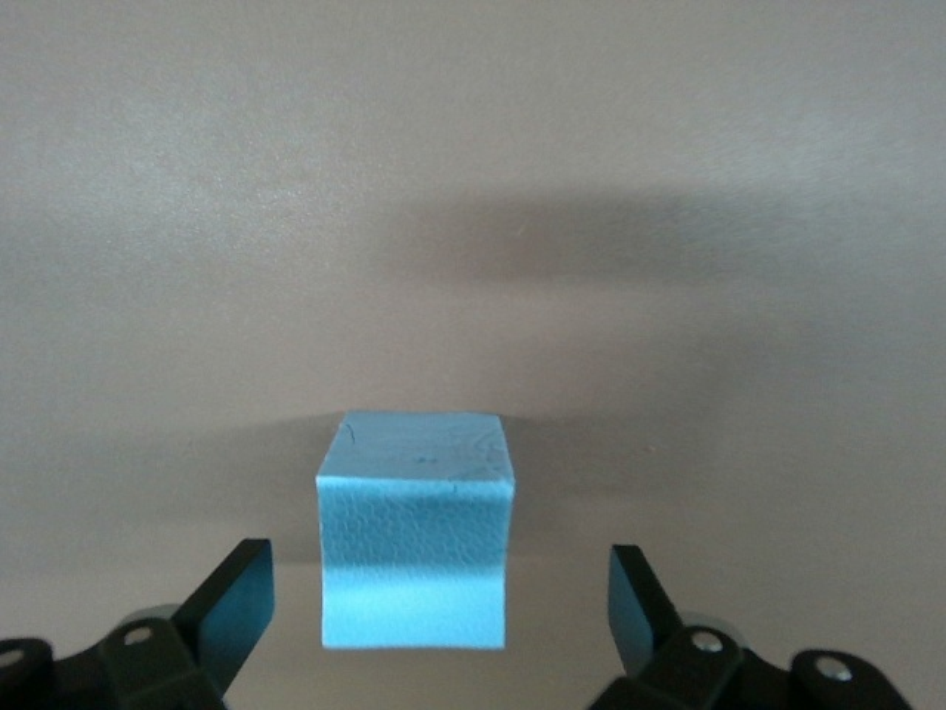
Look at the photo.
Forward gap along the tool axis between gripper tips and the light blue block (mm)? Number only. 7
Lateral shift needed to align the end effector with the light blue block (mm)? 8 left
Quick one: in the hand's frame, is the light blue block up or down from the tool line, and how far (mm)? 5 up
